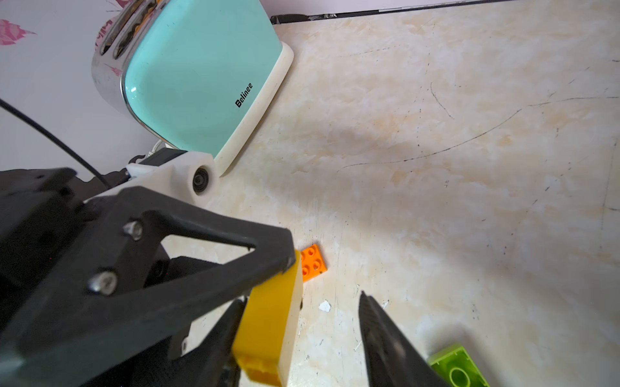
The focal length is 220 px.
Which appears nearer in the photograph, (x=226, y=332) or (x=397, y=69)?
(x=226, y=332)

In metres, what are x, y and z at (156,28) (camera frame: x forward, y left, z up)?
(0.256, 0.173, 0.173)

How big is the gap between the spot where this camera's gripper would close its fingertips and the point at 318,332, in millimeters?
179

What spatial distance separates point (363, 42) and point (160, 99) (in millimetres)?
330

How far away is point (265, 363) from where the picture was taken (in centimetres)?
6.8

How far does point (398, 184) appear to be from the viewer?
0.265 metres

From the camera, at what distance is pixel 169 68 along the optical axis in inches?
10.74

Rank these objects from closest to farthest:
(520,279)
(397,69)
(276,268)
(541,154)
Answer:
(276,268), (520,279), (541,154), (397,69)

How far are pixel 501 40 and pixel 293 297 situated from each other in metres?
0.390

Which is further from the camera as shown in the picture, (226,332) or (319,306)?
(319,306)

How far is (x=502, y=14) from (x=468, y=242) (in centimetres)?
29.7

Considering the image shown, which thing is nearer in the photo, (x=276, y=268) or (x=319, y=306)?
(x=276, y=268)

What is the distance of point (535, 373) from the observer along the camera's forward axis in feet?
0.560

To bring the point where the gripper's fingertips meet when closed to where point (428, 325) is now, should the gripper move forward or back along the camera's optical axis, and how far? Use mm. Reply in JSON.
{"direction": "forward", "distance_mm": 111}

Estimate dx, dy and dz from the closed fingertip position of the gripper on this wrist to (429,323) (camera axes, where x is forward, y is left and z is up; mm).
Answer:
(111, -121, -72)

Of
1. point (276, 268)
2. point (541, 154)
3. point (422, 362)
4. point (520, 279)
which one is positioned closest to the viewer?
point (422, 362)

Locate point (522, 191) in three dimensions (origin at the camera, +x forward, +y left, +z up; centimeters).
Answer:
(21.5, -21.9, -0.5)

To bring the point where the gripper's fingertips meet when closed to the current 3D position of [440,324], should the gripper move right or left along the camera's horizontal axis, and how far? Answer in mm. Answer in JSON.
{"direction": "right", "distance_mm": 129}

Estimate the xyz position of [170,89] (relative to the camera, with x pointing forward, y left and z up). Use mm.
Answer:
(281, 170, 117)

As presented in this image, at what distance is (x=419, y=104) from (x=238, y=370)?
1.068 ft

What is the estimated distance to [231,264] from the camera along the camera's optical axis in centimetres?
8.0

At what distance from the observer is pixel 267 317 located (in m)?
0.076

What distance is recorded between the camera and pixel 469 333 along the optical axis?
0.194m

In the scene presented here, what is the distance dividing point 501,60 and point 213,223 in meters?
0.373

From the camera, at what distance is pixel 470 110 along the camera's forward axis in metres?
0.263

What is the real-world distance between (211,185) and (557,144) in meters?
0.336

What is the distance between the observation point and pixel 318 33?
0.434 meters
